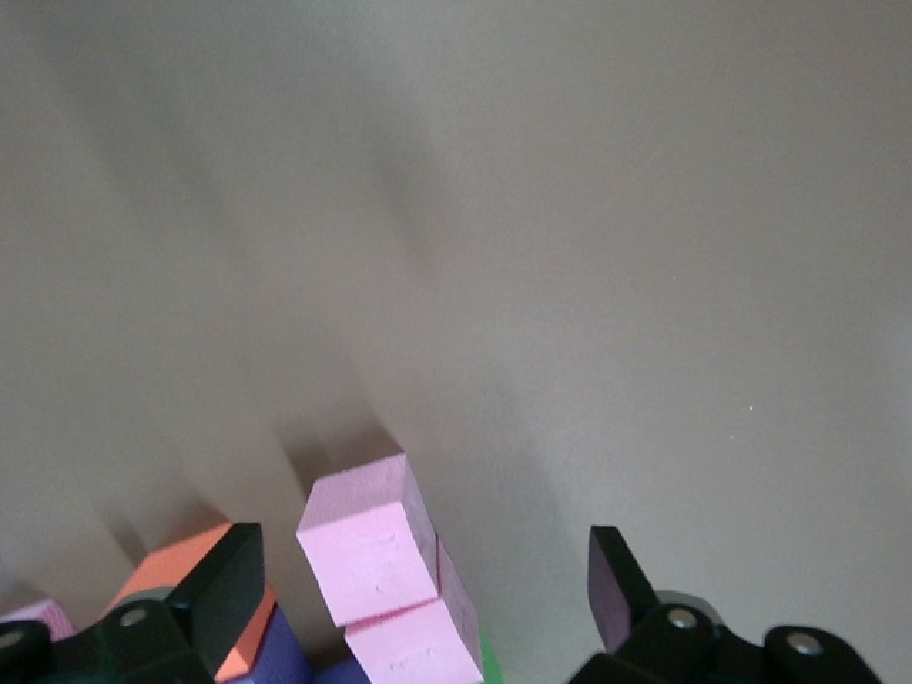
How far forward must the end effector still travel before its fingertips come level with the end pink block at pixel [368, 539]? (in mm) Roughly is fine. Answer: 120 millimetres
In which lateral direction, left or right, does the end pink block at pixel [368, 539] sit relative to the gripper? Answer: Left
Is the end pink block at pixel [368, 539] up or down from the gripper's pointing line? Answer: Down
